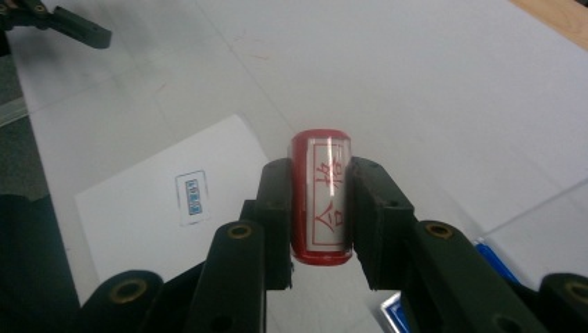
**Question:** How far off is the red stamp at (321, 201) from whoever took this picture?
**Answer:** Approximately 95 millimetres

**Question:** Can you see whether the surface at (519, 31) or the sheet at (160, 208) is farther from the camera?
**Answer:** The surface at (519, 31)

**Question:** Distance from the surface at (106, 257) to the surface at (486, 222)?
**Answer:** Approximately 282 millimetres

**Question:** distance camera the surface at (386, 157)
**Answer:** Approximately 253 millimetres

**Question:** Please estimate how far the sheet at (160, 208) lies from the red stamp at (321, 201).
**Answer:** Approximately 180 millimetres

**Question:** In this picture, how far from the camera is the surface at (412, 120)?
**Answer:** Approximately 270 millimetres

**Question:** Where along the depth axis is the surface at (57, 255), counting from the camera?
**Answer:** Approximately 319 millimetres

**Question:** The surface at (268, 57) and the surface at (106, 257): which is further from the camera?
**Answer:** The surface at (268, 57)

